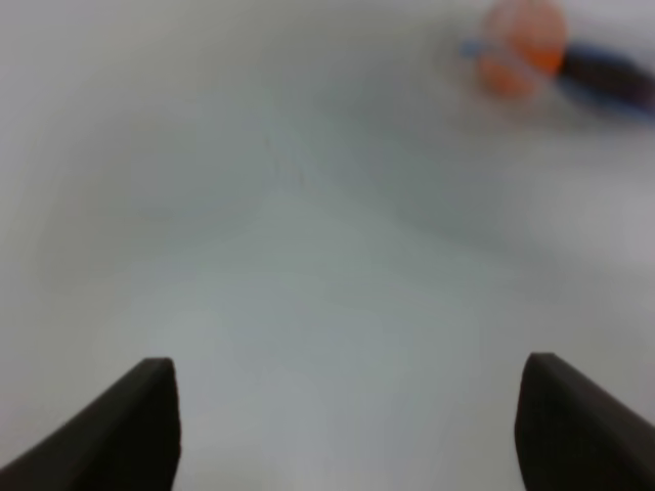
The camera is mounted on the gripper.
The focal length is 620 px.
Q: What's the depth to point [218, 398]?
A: About 40.4 cm.
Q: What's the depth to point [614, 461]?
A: About 8.7 cm.
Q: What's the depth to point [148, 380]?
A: About 10.8 cm.
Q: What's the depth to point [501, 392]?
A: About 41.3 cm.
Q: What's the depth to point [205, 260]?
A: About 45.5 cm.
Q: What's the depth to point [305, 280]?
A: About 44.9 cm.
